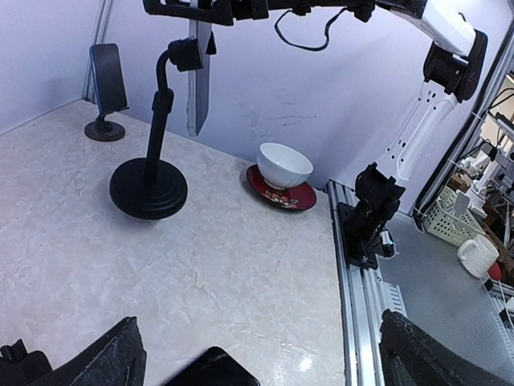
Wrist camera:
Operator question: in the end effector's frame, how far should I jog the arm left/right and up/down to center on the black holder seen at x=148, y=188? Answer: Left 14.4 centimetres and down 6.5 centimetres
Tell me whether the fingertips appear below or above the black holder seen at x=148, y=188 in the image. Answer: Below
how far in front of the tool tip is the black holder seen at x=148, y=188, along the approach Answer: 26.3 centimetres
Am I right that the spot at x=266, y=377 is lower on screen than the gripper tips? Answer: Yes
